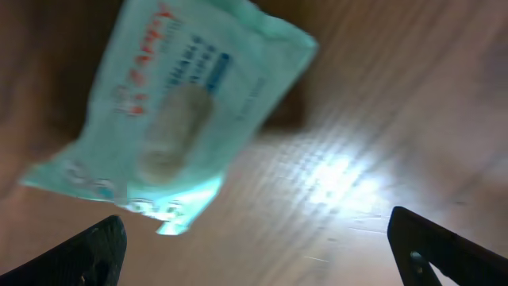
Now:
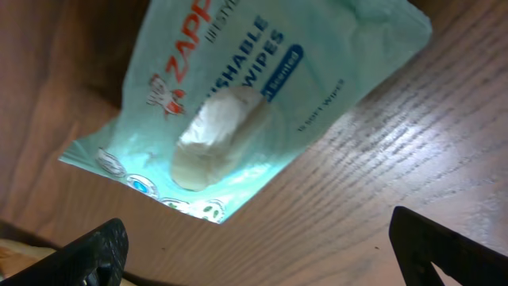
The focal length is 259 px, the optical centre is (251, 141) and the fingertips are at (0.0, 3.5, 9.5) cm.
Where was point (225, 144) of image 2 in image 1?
[181, 134]
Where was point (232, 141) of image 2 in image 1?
[187, 131]
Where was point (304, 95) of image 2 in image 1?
[236, 89]
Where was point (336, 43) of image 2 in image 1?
[252, 52]
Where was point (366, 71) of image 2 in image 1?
[278, 72]
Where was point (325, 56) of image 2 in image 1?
[247, 60]
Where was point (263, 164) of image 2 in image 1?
[215, 154]
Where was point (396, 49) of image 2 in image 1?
[296, 57]
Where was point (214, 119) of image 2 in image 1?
[172, 111]
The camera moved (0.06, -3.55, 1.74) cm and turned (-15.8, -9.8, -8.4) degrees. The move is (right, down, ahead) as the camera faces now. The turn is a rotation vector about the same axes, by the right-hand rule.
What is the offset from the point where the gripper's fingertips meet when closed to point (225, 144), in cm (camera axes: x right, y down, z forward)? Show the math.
Same point in image 1: (181, 134)
Lens distortion: small
With the camera's turn undone = (181, 134) rotated by (15.8, 9.8, 8.4) degrees = (232, 54)
Shift in y = 54 - 144 = -90 px
Pixels from centre = 54 - 141 = -87 px
Depth = (focal length · move down - pixels from centre · move ahead) / shift = (259 · (-3.55) - (-87) · 1.74) / (-90) = (-919.45 - (-151.38)) / (-90) = -768.07 / (-90) = 8.5 cm
Right of the camera = (x - centre x) · depth / focal length = (225 - 251) · 8.5 / 259 = -0.9 cm
Down from the camera = (y - centre y) · depth / focal length = (144 - 141) · 8.5 / 259 = 0.1 cm
From the fingertips = (right, down, depth) - fingertips = (-0.9, 0.1, 8.5) - (0.0, 3.5, 9.5) = (-0.9, -3.4, -1.0) cm
Would the fingertips close on that exact spot? no
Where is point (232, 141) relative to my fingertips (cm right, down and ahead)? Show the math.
Same point in image 1: (187, 131)
Lens distortion: small
With the camera's turn undone = (187, 131) rotated by (15.8, 9.8, 8.4) degrees = (238, 52)
Shift in y = 52 - 141 = -89 px
Pixels from centre = 52 - 141 = -89 px
Depth = (focal length · move down - pixels from centre · move ahead) / shift = (259 · (-3.55) - (-89) · 1.74) / (-89) = (-919.45 - (-154.86)) / (-89) = -764.59 / (-89) = 8.6 cm
Right of the camera = (x - centre x) · depth / focal length = (232 - 251) · 8.6 / 259 = -0.6 cm
Down from the camera = (y - centre y) · depth / focal length = (141 - 141) · 8.6 / 259 = 0.0 cm
From the fingertips = (right, down, depth) - fingertips = (-0.6, 0.0, 8.6) - (0.0, 3.5, 9.5) = (-0.6, -3.5, -0.9) cm
Would the fingertips close on that exact spot? no
